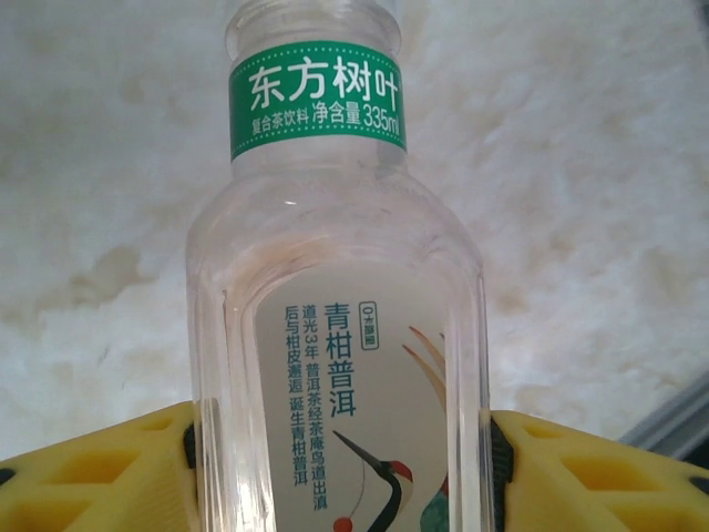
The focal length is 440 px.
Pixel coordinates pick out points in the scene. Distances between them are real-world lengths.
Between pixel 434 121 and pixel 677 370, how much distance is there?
32.2 cm

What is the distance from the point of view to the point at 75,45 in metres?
0.249

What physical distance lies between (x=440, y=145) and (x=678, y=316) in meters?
0.284

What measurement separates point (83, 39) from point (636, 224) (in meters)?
0.446

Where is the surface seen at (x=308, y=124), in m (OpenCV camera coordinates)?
(-0.007, -0.028, 0.083)

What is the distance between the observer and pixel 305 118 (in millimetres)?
83

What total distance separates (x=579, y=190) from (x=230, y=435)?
0.384 metres

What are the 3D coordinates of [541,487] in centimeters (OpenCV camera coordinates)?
(2.9, 3.3, 6.5)

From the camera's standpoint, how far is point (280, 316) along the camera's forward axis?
6.5 centimetres

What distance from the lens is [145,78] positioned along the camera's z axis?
26.0cm

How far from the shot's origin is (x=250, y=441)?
0.212 feet

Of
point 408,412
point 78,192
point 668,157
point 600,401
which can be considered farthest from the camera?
point 668,157

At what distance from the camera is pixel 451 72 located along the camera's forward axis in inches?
13.09

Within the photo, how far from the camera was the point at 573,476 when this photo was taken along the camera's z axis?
65 millimetres

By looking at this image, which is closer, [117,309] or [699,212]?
[117,309]

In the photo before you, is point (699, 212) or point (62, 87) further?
point (699, 212)

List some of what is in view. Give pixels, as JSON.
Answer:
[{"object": "clear bottle", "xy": [332, 277]}]

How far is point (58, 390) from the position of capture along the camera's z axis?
0.237 m
